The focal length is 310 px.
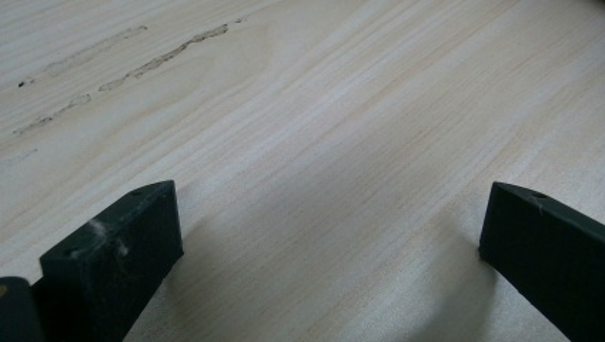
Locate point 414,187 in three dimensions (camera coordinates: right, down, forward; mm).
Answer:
(38, 5, 105)

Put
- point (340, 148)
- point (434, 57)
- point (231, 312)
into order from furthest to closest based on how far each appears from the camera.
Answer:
point (434, 57) > point (340, 148) > point (231, 312)

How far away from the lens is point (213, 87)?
126 millimetres

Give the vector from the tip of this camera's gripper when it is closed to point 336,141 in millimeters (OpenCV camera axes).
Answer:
(3, -18, 0)

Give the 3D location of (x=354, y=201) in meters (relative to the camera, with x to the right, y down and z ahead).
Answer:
(0.017, 0.010, 0.103)

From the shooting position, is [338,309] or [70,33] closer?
[338,309]

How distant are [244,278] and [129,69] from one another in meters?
0.102

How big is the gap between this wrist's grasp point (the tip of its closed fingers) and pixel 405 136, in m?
0.035

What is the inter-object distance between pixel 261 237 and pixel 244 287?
0.016 metres

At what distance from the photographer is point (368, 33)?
0.140 m

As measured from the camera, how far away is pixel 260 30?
0.141 metres

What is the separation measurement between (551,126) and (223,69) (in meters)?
0.131

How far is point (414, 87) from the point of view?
0.411 ft

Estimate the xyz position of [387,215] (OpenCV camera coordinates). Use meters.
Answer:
(0.028, 0.014, 0.101)

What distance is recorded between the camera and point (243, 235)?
98 millimetres

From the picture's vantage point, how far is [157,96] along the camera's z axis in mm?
124

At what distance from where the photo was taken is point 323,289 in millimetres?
91

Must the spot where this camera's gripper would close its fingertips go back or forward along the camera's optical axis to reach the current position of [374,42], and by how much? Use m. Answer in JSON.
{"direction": "forward", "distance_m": 0.024}

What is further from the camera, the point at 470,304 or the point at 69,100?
the point at 69,100

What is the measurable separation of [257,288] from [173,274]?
0.083ft

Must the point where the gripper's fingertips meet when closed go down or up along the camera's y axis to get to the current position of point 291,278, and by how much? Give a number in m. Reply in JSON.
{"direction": "down", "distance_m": 0.024}

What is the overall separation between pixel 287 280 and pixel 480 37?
0.439 ft

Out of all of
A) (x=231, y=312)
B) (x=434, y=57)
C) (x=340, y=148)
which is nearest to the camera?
(x=231, y=312)

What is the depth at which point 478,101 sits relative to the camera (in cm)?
12.2

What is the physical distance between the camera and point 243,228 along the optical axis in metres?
0.099

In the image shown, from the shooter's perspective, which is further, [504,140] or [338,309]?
[504,140]

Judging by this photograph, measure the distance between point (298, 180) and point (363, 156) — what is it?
2.5 cm
